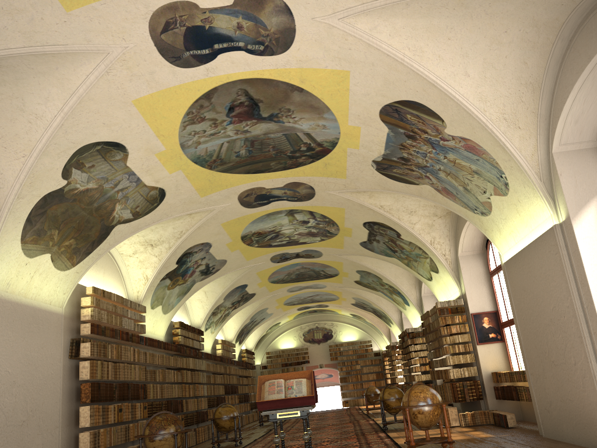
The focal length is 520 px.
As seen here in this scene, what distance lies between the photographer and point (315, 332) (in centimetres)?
4214

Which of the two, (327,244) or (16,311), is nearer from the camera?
(16,311)

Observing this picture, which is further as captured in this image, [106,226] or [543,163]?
[106,226]

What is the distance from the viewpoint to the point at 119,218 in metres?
13.4

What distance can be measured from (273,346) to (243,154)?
1217 inches

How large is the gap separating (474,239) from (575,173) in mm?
7396

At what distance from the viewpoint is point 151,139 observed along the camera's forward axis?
11343 millimetres

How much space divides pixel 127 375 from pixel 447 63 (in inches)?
479

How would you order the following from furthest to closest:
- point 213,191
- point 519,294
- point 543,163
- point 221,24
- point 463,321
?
point 463,321 > point 213,191 > point 519,294 > point 543,163 > point 221,24

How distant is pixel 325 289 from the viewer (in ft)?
105

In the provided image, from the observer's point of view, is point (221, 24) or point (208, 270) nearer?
point (221, 24)

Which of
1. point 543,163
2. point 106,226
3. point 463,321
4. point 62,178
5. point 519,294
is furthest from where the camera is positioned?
point 463,321

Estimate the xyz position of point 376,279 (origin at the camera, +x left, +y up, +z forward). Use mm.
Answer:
(-3911, -2232, 25782)

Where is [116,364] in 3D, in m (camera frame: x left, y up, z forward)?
(5.12, -3.66, 14.51)

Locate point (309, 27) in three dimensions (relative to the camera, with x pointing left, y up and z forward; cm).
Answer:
(-19, 349, 873)

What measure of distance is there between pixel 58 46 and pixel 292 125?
5.41 metres

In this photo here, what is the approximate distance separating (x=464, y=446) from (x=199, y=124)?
920 cm

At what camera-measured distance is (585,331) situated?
9.03 m

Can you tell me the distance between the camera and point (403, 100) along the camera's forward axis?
10.3m

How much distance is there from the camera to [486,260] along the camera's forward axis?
55.7ft

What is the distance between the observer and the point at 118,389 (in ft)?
47.4

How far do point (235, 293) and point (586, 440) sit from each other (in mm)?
18887

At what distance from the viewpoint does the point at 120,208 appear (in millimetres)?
13116
